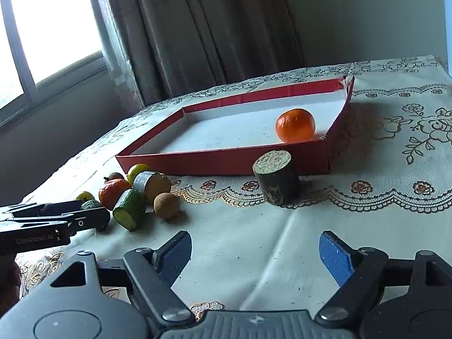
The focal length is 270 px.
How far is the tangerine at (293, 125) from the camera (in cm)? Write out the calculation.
Physical span ≈ 4.2 cm
Edges: (275, 128), (314, 122)
Span in the image = √((314 − 275)² + (128 − 122)²) = 39 px
Depth = focal length × physical span / span in the image = 270 × 4.2 / 39 = 29.1 cm
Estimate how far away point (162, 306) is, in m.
0.060
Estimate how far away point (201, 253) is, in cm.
19.9
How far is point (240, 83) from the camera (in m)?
0.696
